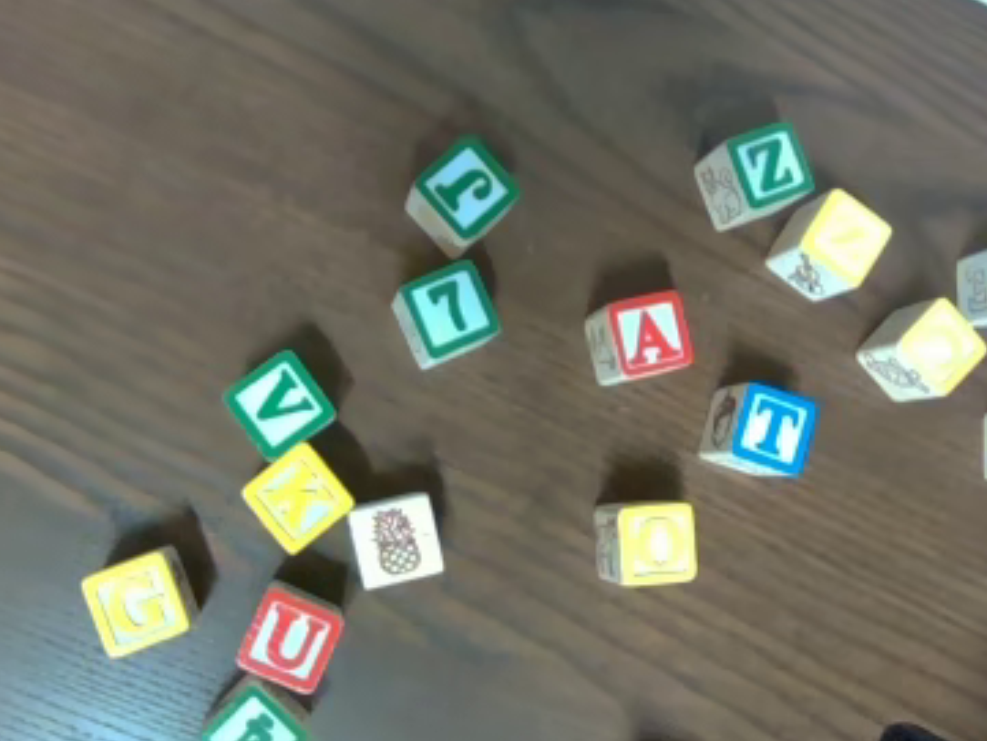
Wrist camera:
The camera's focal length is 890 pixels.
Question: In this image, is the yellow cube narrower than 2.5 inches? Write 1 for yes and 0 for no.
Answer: 1

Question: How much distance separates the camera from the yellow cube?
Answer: 12 inches

